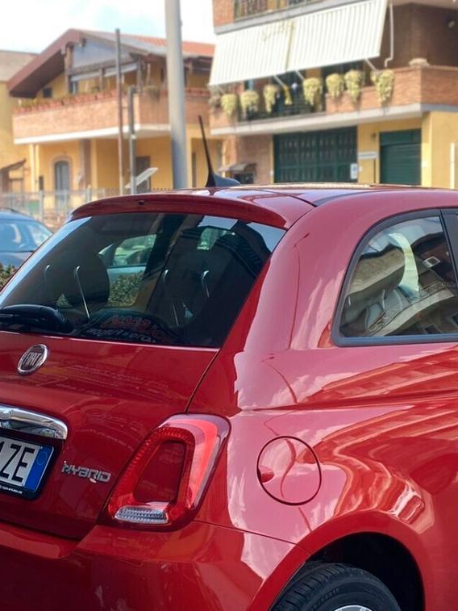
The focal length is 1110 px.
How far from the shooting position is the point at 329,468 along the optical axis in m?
2.90

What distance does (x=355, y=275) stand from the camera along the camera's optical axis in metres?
3.24

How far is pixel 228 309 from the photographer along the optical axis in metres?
3.02

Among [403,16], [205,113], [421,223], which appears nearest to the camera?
[421,223]

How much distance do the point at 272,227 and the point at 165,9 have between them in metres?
9.81

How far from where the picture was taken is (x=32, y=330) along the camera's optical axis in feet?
11.2

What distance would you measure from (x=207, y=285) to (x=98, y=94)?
37.2 m

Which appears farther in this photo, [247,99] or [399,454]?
[247,99]

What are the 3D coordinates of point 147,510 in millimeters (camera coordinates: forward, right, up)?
(2736, -200, -500)

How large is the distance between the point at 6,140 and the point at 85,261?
46.6m

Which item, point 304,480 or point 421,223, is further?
point 421,223

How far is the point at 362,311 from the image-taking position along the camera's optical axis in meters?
3.23

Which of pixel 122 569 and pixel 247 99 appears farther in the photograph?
pixel 247 99

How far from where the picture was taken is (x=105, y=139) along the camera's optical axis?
42.2 m

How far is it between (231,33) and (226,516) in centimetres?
3536

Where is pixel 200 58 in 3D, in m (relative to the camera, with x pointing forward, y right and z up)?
(40.27, -1.03, 8.94)

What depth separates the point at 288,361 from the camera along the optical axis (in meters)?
2.95

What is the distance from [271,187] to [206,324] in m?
0.74

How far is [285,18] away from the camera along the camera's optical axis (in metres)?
34.5

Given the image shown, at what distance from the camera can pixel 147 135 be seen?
39278 mm

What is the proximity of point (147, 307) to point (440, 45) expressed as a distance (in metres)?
31.6

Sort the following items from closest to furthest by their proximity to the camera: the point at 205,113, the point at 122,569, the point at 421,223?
the point at 122,569, the point at 421,223, the point at 205,113

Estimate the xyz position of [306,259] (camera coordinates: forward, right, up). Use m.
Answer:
(3.14, 0.22, 0.13)
